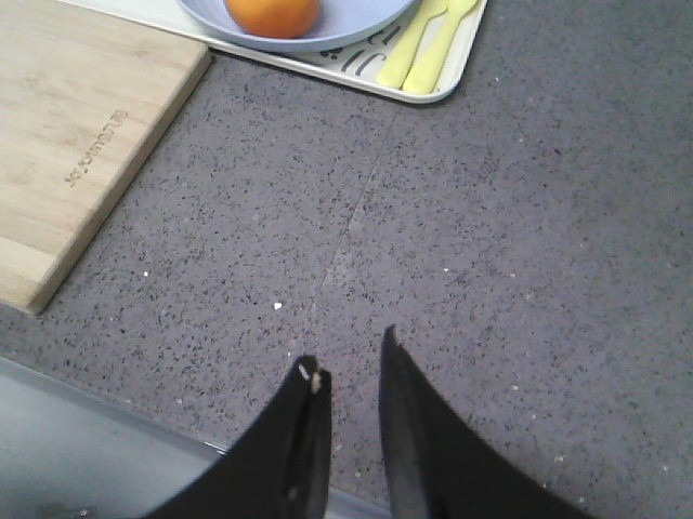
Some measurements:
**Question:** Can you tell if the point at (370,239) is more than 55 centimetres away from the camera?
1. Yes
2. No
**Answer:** 2.

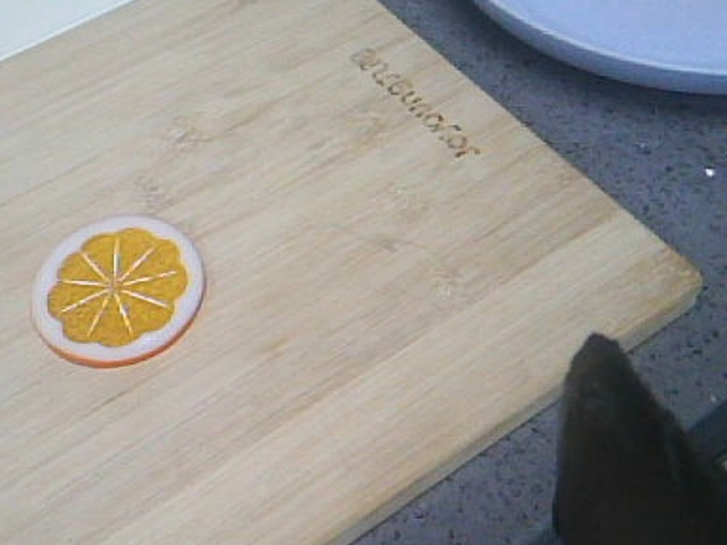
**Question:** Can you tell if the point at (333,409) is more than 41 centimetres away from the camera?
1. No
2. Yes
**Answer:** 1.

